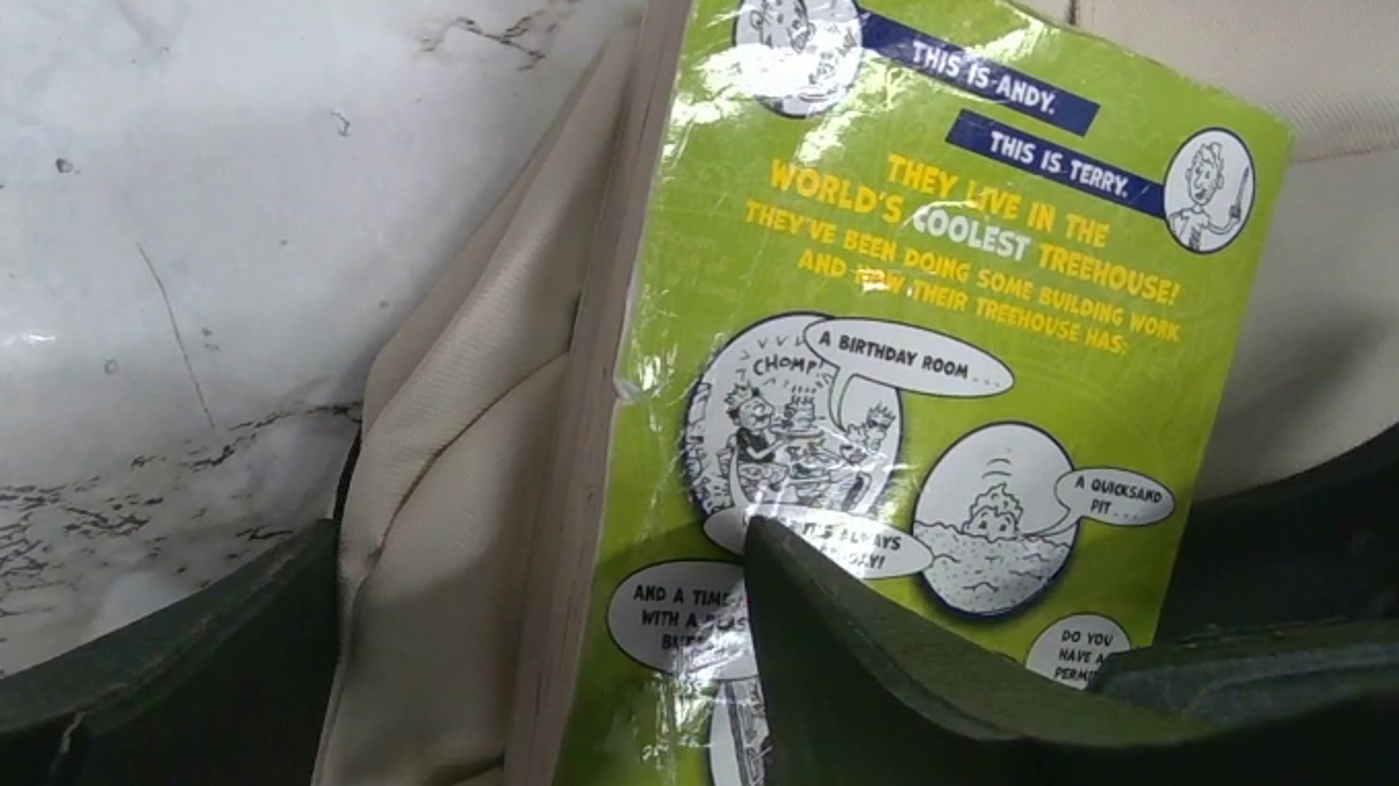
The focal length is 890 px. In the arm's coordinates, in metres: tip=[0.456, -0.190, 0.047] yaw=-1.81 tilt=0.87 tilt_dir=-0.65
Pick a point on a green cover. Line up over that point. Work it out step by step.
Green cover: pixel (943, 270)
Where the gripper would land: (545, 539)
Gap right in the picture ≈ 0.064 m
Gap up in the picture ≈ 0.044 m
Picture right, in the arm's axes = (cos(yaw), sin(yaw)) = (cos(-1.81), sin(-1.81)) = (-0.237, -0.972)
Picture up, in the arm's axes = (-sin(yaw), cos(yaw)) = (0.972, -0.237)
Move = gap right · picture right + gap up · picture up = 0.064 · (-0.237, -0.972) + 0.044 · (0.972, -0.237) = (0.028, -0.073) m
Goal = tip + move = (0.456, -0.190) + (0.028, -0.073) = (0.484, -0.263) m
Distance to move = √(0.028² + (-0.073)²) = 0.078 m
Lined up to begin with (within 0.02 m)? 0.078 ≥ 0.02, so no
